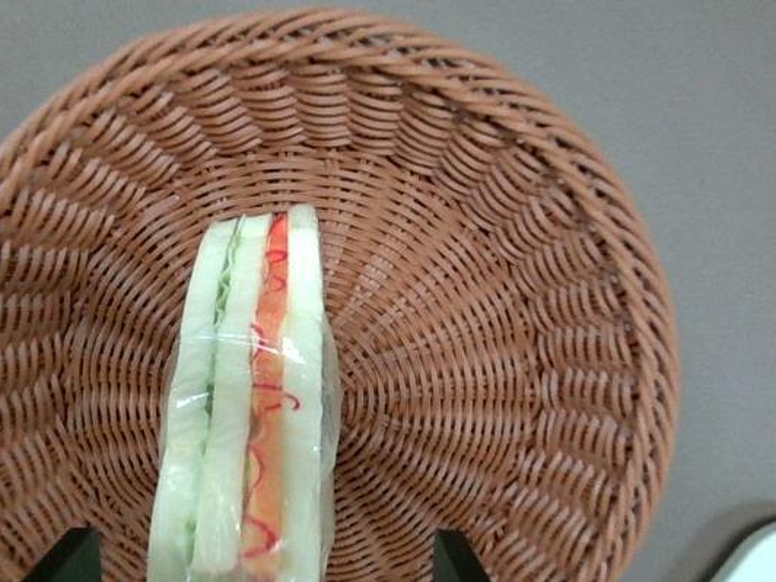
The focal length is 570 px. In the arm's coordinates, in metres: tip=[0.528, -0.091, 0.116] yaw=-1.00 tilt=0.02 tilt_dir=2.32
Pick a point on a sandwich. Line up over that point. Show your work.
Sandwich: pixel (244, 439)
Spot straight below the gripper: (271, 538)
Error right in the picture ≈ -0.007 m
Error up in the picture ≈ 0.027 m
Picture right, in the arm's axes = (cos(yaw), sin(yaw)) = (cos(-1.00), sin(-1.00)) = (0.540, -0.841)
Picture up, in the arm's axes = (-sin(yaw), cos(yaw)) = (0.841, 0.540)
Move = error right · picture right + error up · picture up = -0.007 · (0.540, -0.841) + 0.027 · (0.841, 0.540) = (0.019, 0.020) m
Goal = tip + move = (0.528, -0.091) + (0.019, 0.020) = (0.547, -0.071) m
Distance to move = √(0.019² + 0.020²) = 0.028 m
Lined up before moving (within 0.02 m)? 0.028 ≥ 0.02, so no
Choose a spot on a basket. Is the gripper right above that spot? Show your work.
Basket: pixel (527, 291)
Spot straight below the gripper: (271, 538)
Error right in the picture ≈ 0.106 m
Error up in the picture ≈ 0.065 m
Picture right, in the arm's axes = (cos(yaw), sin(yaw)) = (cos(-1.00), sin(-1.00)) = (0.540, -0.841)
Picture up, in the arm's axes = (-sin(yaw), cos(yaw)) = (0.841, 0.540)
Move = error right · picture right + error up · picture up = 0.106 · (0.540, -0.841) + 0.065 · (0.841, 0.540) = (0.112, -0.054) m
Goal = tip + move = (0.528, -0.091) + (0.112, -0.054) = (0.640, -0.145) m
Distance to move = √(0.112² + (-0.054)²) = 0.124 m
Lined up (within 0.02 m)? 0.124 ≥ 0.02, so no
